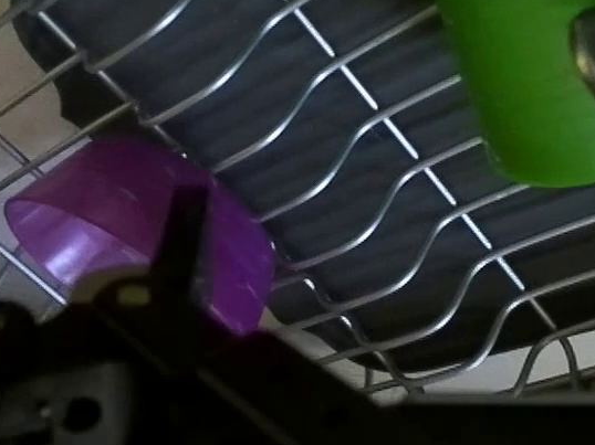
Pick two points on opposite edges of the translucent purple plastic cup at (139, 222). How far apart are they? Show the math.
Actual size ≈ 10.6 cm
Opposite edges: (17, 193), (275, 255)
Apparent size = √((275 − 17)² + (255 − 193)²) = 265 px
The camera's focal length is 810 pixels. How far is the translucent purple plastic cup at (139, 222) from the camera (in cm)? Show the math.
Distance from the camera = focal length × actual size / apparent size = 810 × 10.6 / 265 = 32.4 cm
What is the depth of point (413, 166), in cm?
35.0
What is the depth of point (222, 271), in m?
0.305
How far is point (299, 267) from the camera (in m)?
0.382
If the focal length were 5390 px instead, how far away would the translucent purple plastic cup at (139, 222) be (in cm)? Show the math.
Distance from the camera = focal length × actual size / apparent size = 5390 × 10.6 / 265 = 215.6 cm
